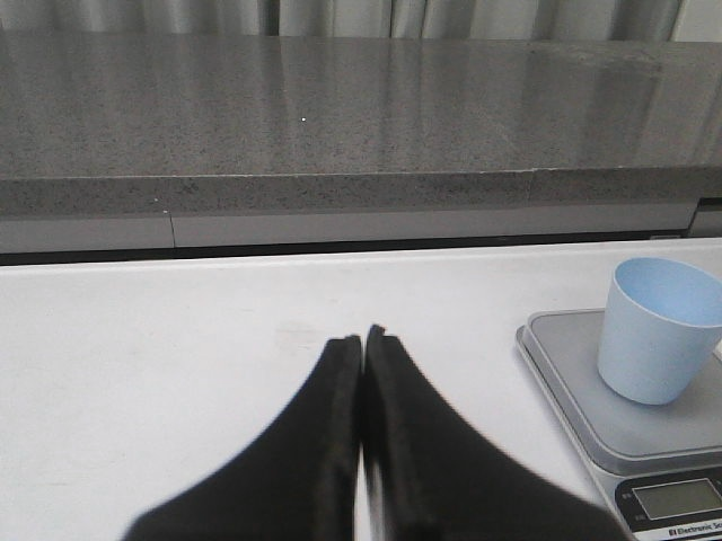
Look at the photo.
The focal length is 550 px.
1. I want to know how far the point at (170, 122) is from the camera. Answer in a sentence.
It's 643 millimetres away.
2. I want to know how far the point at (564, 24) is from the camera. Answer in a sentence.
It's 1167 millimetres away.
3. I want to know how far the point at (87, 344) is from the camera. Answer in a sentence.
It's 468 millimetres away.
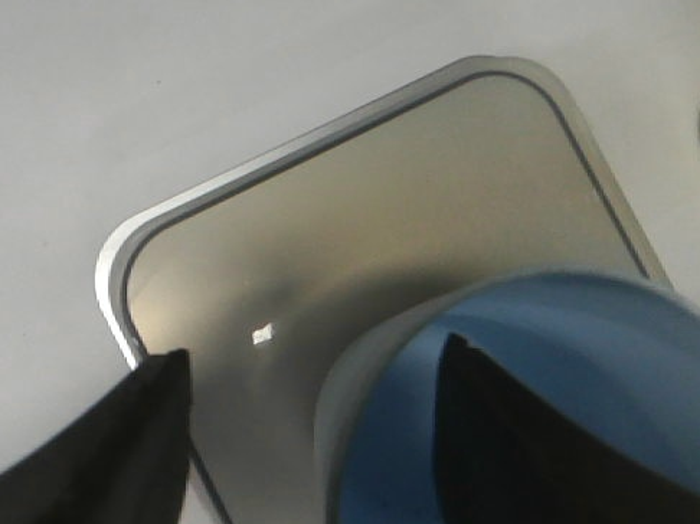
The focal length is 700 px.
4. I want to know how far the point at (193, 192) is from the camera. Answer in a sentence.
It's 212 millimetres away.
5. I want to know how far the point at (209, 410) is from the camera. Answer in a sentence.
It's 182 millimetres away.
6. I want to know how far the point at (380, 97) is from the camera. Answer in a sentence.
It's 228 millimetres away.
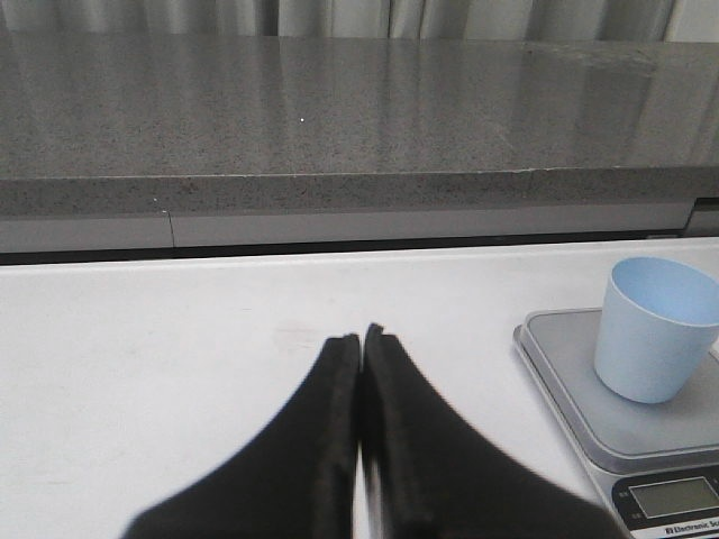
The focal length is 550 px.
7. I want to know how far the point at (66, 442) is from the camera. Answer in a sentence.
It's 385 millimetres away.
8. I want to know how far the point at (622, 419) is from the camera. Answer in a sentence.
It's 377 millimetres away.
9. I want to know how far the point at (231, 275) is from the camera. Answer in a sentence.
It's 558 millimetres away.
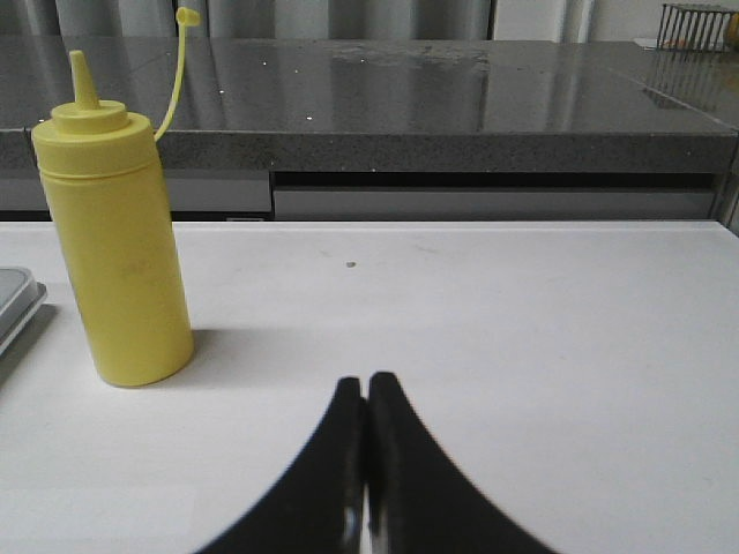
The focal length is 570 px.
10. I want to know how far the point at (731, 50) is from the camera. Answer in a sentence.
It's 977 millimetres away.
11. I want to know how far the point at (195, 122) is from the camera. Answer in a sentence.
It's 570 millimetres away.
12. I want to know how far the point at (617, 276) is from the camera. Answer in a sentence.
It's 498 millimetres away.
